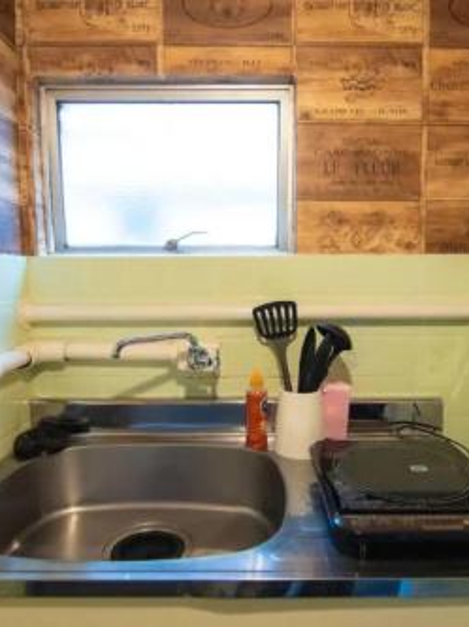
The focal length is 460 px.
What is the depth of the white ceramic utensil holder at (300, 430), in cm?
104.7
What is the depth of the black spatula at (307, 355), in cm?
106.0
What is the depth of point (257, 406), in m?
1.104
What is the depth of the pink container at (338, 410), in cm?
107.5
